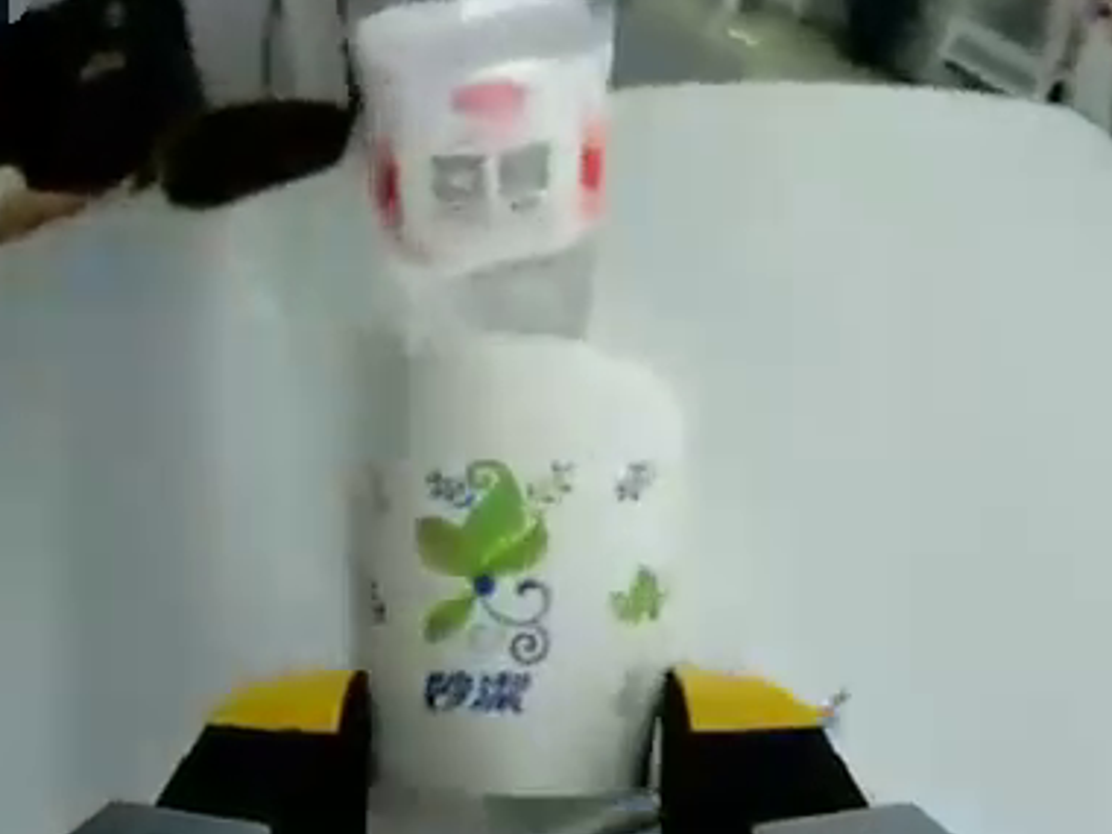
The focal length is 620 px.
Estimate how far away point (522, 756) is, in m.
0.08
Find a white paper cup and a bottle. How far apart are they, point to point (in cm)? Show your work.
White paper cup: at (519, 536), depth ≈ 9.2 cm
Bottle: at (481, 24), depth ≈ 9.7 cm
Gap across the image ≈ 8.8 cm
Depth gap = 9.7 − 9.2 = 0.5 cm
Total distance = √(gap across the image² + depth gap²) = √(8.8² + 0.5²) = 8.8 cm
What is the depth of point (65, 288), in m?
0.24
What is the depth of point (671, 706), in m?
0.09
